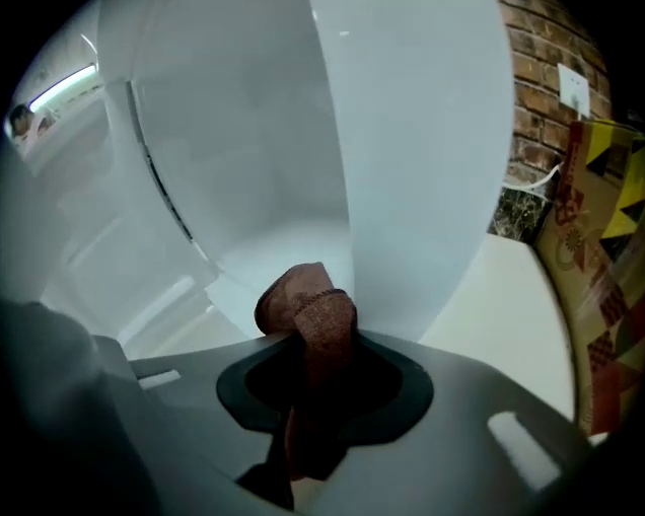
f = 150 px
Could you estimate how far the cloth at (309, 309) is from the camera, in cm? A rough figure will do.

Depth: 10 cm.

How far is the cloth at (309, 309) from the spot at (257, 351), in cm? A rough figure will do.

About 4 cm, straight-line.

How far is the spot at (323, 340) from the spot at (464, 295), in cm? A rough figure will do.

roughly 21 cm

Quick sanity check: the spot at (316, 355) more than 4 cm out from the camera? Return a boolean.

true

